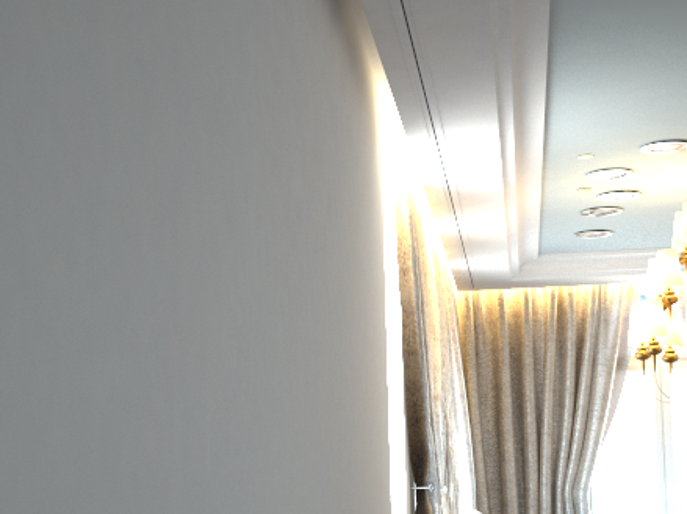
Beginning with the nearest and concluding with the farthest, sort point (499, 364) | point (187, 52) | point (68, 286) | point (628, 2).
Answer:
point (68, 286)
point (187, 52)
point (628, 2)
point (499, 364)

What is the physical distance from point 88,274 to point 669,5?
639 centimetres

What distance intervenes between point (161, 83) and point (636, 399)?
21631 mm

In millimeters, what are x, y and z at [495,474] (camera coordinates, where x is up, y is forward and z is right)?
(-2842, 18301, 1971)

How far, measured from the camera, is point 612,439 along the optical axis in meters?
24.7

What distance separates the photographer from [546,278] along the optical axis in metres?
17.8

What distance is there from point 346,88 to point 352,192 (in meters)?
0.65

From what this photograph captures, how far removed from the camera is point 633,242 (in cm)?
1693

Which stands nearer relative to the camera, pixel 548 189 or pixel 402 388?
pixel 402 388

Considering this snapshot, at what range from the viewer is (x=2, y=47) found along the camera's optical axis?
2797 millimetres

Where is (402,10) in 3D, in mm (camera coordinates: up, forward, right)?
(1375, 8009, 320)

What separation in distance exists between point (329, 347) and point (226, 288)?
2.66 m

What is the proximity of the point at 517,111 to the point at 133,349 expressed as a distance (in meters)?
7.48

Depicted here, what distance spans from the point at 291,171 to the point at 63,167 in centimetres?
338

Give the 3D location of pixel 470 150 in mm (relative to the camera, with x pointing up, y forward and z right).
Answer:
(824, 11200, 978)

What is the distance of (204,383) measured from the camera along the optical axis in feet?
14.6

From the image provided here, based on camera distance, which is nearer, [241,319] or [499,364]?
[241,319]

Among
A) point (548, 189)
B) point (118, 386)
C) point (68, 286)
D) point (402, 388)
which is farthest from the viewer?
point (548, 189)

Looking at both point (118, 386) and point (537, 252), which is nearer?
point (118, 386)

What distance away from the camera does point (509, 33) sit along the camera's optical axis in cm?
866

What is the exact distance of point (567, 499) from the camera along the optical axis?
1780 cm

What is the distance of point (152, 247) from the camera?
3.90 m

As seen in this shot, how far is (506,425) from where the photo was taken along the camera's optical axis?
713 inches
